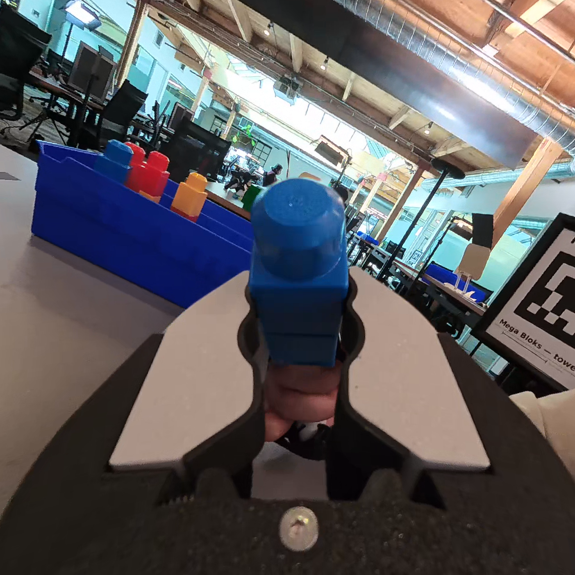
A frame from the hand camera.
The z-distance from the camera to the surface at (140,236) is thirty-eight centimetres.
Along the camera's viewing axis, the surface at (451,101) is three hundred seventy-eight centimetres out.
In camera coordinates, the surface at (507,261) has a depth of four hundred seventy-four centimetres.
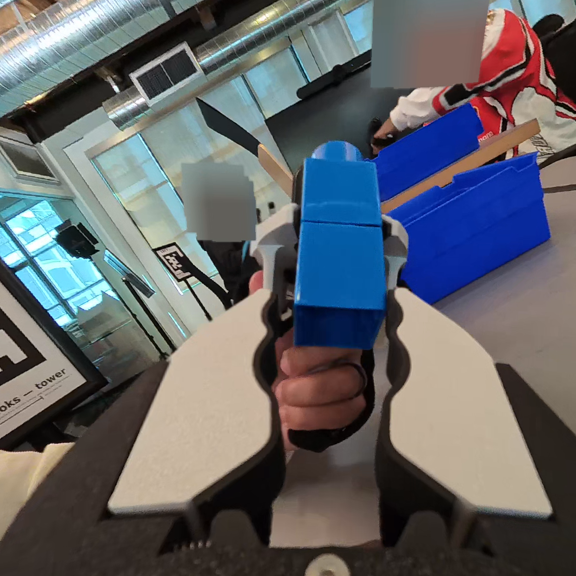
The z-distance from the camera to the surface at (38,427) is sixty-three centimetres.
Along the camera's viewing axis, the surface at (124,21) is three hundred thirteen centimetres out.
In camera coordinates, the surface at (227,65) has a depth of four hundred sixty-six centimetres.
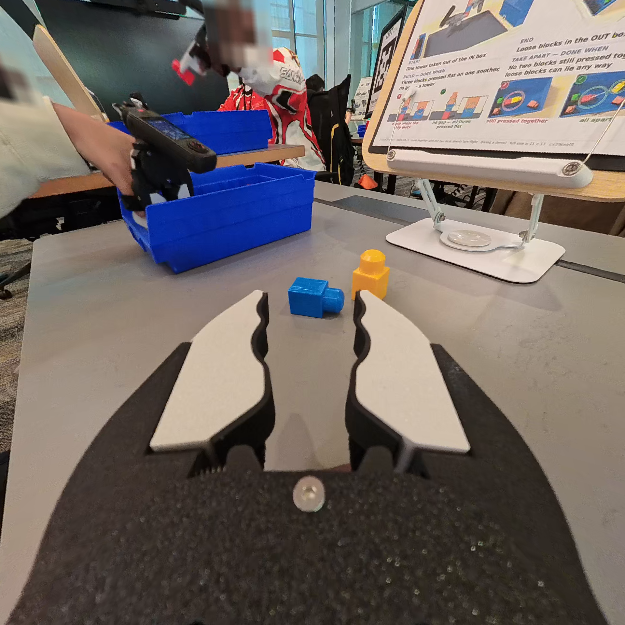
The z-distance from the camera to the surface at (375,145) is thirty-nine centimetres.
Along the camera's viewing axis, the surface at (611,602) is twelve centimetres out.
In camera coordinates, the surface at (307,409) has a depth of twenty centimetres.
